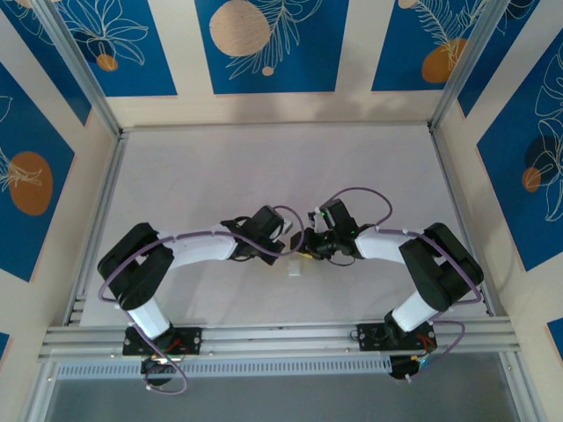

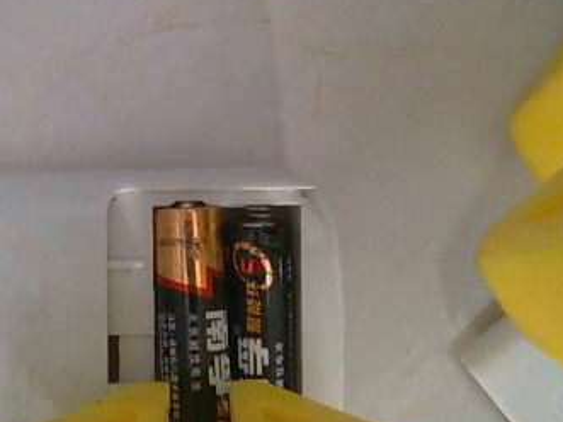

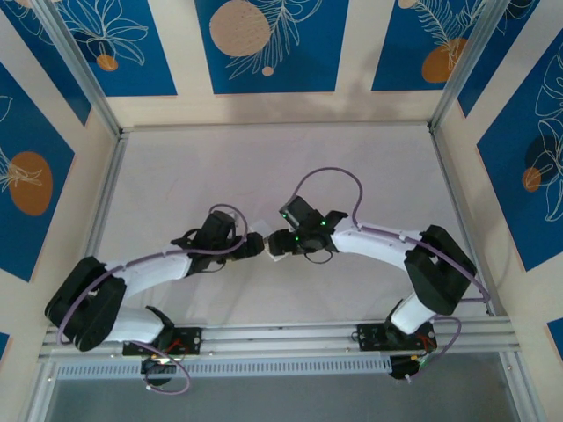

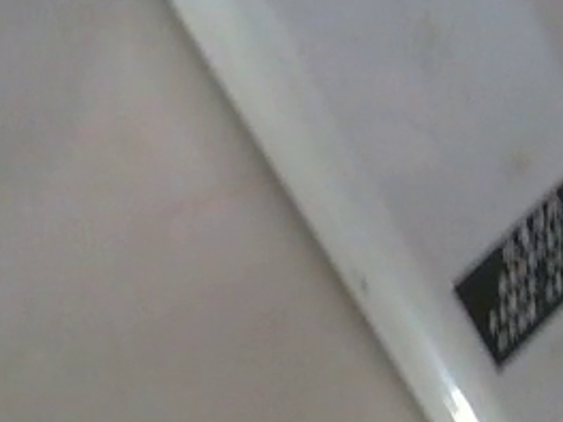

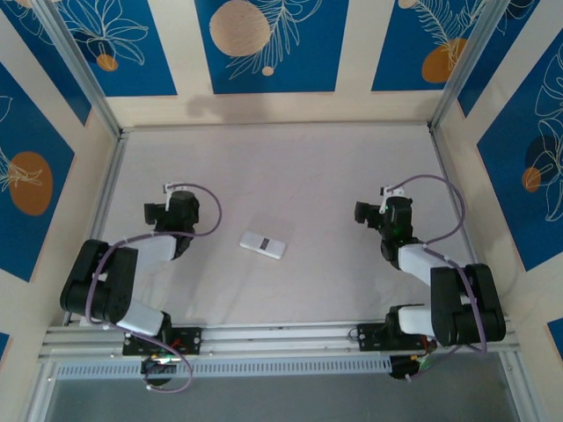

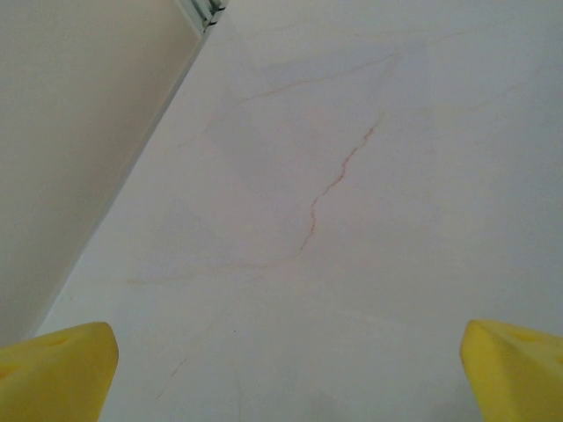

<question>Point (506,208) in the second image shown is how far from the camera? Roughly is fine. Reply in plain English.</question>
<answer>Maybe 125 millimeters.</answer>
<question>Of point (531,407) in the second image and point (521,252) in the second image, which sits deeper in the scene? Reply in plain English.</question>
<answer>Point (531,407) in the second image.</answer>
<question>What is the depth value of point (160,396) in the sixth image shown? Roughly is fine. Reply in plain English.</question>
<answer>The depth is 186 millimeters.</answer>
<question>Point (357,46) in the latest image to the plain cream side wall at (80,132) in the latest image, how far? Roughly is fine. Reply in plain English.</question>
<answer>268 millimeters or so.</answer>
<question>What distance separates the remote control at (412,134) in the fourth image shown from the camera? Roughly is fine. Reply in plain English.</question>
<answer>The camera is 126 millimeters from the remote control at (412,134) in the fourth image shown.</answer>
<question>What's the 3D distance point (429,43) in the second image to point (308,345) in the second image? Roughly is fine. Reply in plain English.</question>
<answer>Best guess: 57 millimeters.</answer>
